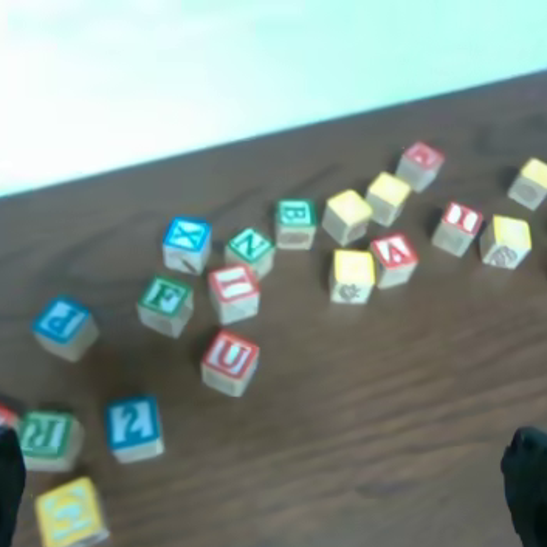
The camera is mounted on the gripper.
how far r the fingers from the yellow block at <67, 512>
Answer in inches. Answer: 9.2 in
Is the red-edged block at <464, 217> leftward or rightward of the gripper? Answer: Right
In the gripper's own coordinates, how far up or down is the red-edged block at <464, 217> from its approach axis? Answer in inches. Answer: Down: 2.8 in
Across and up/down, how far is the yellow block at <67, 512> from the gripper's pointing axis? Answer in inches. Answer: Left: 4.2 in; down: 6.6 in
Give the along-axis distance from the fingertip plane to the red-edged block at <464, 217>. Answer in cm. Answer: 34.0 cm
